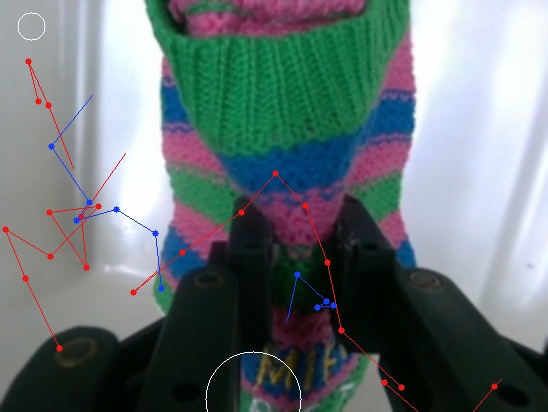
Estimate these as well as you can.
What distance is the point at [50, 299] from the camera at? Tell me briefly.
Maybe 18 cm.

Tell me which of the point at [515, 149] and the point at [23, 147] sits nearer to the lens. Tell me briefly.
The point at [23, 147] is nearer.

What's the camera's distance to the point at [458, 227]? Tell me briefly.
19 cm or so.

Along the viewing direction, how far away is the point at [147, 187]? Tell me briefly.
It's roughly 18 cm from the lens.

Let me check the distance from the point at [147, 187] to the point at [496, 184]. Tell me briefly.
Around 17 cm.

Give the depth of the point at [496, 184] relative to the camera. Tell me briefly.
Close to 19 cm.

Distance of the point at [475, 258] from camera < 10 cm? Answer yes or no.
No

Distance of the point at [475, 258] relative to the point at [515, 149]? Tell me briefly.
They're about 6 cm apart.

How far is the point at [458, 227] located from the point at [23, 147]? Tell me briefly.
Around 21 cm.

